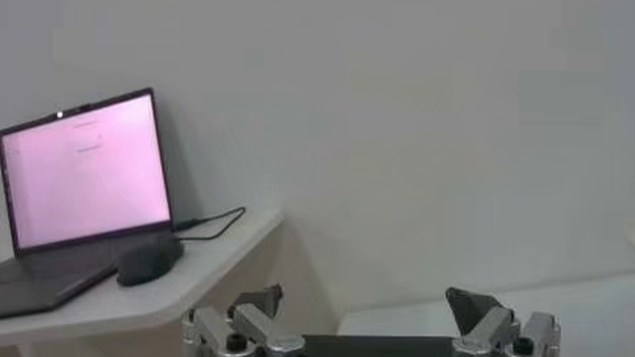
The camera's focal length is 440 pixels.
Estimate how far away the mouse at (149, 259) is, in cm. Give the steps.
True size: about 8.8 cm
Edges: (117, 276), (182, 243)
Apparent size = sqrt((182 - 117)^2 + (276 - 243)^2) = 73 px
Distance from the camera = focal length * true size / apparent size = 440 * 8.8 / 73 = 53.0 cm
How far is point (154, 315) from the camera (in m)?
0.428
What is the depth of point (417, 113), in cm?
66.9
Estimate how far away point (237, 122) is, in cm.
73.3
